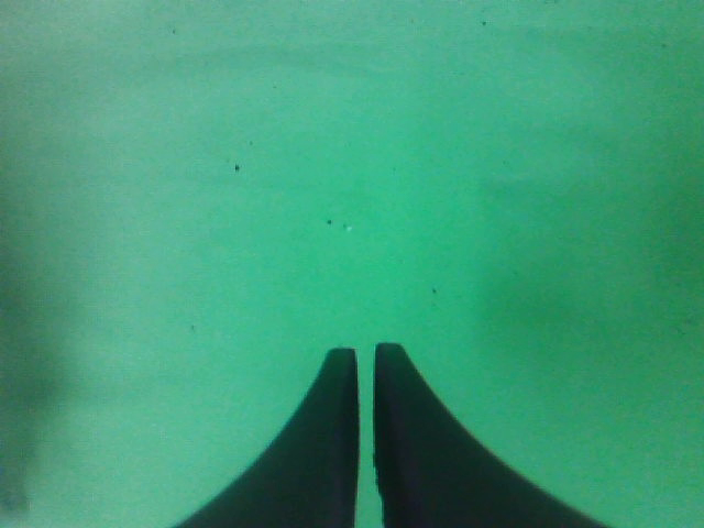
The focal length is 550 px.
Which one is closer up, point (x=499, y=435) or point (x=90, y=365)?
Point (x=499, y=435)
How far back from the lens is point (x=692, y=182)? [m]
0.19 metres
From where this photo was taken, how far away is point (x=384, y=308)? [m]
0.22 metres
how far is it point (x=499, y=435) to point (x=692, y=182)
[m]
0.11 metres
